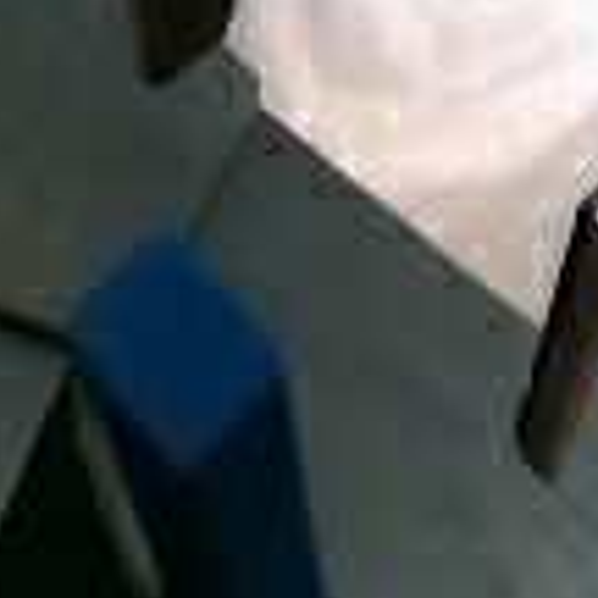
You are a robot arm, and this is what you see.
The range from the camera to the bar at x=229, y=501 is 4.8 in.
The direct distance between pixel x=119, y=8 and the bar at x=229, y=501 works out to 18.1 in.
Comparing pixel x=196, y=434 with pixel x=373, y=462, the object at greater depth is pixel x=373, y=462.
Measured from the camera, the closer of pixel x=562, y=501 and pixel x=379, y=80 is pixel x=562, y=501.
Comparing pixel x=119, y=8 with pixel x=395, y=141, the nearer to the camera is pixel x=119, y=8.
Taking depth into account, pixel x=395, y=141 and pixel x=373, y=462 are 11.3 in apart.
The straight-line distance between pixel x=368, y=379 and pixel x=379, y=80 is 11.0 in.
